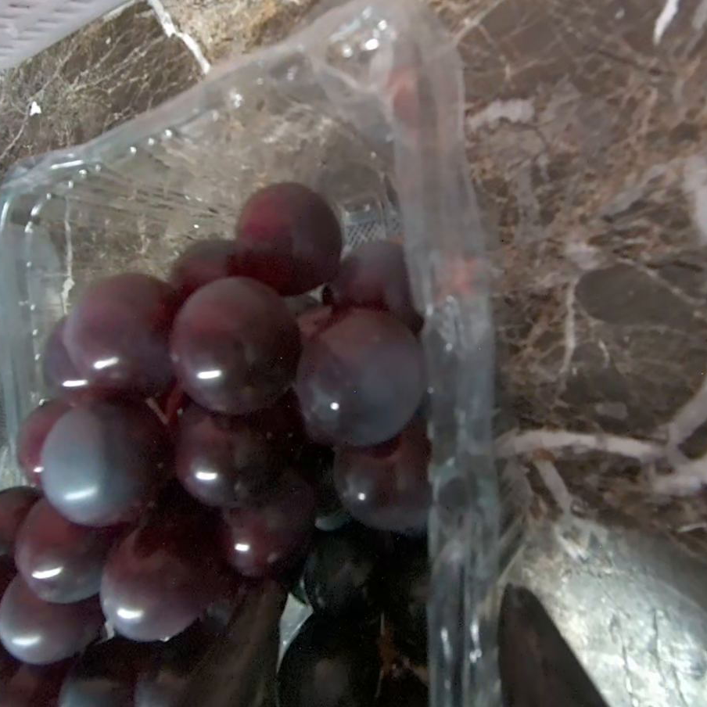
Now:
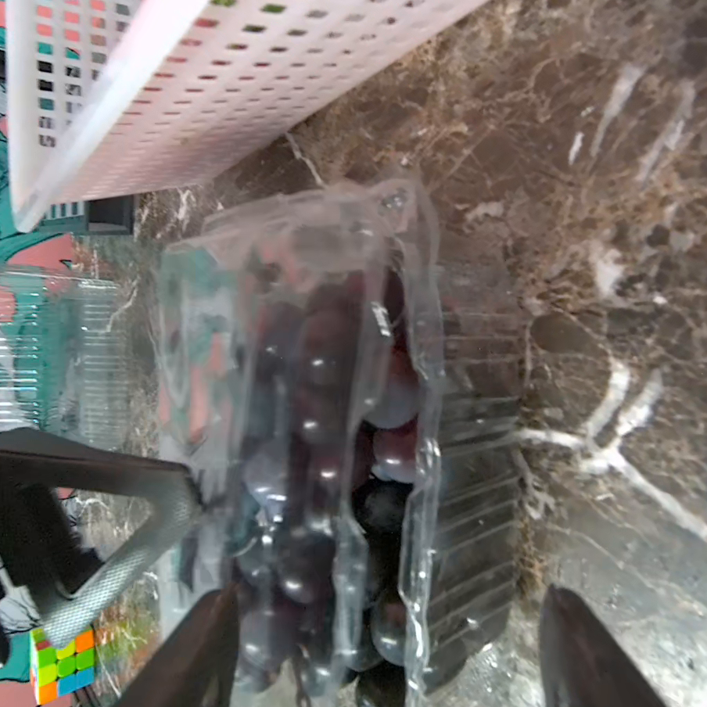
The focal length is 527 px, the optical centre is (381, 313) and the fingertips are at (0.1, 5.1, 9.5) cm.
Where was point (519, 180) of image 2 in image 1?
[564, 66]
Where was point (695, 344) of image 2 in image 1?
out of view
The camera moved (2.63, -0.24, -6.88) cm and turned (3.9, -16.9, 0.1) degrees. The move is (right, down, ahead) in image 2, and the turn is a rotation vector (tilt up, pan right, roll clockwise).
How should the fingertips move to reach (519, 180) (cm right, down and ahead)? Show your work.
Same point in image 1: (564, 66)
Lens distortion: small
With the camera's turn undone = (564, 66) rotated by (-3.9, 16.9, -0.1) degrees = (754, 72)
Disparity in x = 754 − 519 = 235 px
Pixels from centre = 754 − 381 = 373 px
Depth = (focal length × move right − pixels from centre × move ahead) / disparity = (527 × 2.63 − 373 × (-6.88)) / 235 = (1386.01 − (-2566.24)) / 235 = 3952.25 / 235 = 16.8 cm
Right of the camera ≈ 4.4 cm
Down from the camera ≈ -4.0 cm
Offset = (right, down, depth) − fingertips = (4.4, -4.0, 16.8) − (0.1, 5.1, 9.5) = (4.3, -9.1, 7.3) cm
Between the fingers? no
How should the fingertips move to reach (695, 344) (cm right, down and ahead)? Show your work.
Same point in image 1: out of view, so can't triangulate
Depth ≈ 13.0 cm
Right of the camera = (x − centre x) × depth / focal length = (695 − 381) × 13.0 / 527 = 7.7 cm
Down from the camera = (y − centre y) × depth / focal length = (344 − 313) × 13.0 / 527 = 0.8 cm
Offset = (right, down, depth) − fingertips = (7.7, 0.8, 13.0) − (0.1, 5.1, 9.5) = (7.6, -4.3, 3.5) cm
Between the fingers? no
